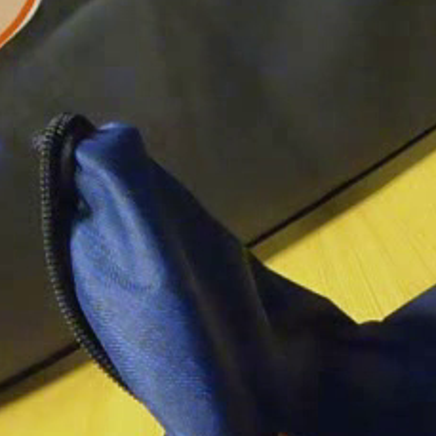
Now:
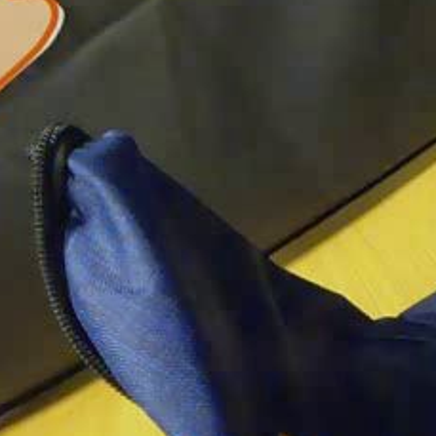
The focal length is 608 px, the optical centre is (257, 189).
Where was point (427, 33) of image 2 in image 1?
out of view
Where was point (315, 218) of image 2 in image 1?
[318, 198]
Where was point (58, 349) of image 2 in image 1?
[51, 335]
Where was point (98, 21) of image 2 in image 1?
out of view
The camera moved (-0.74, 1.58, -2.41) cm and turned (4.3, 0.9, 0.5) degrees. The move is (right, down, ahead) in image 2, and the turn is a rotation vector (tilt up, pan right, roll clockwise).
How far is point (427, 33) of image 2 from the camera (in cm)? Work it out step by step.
Match in image 1: out of view, so can't triangulate
Estimated depth: about 36.2 cm
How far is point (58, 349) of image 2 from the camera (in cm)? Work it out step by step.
Match in image 1: (51, 335)
Lens distortion: too large to triangulate
Estimated depth: about 43.2 cm
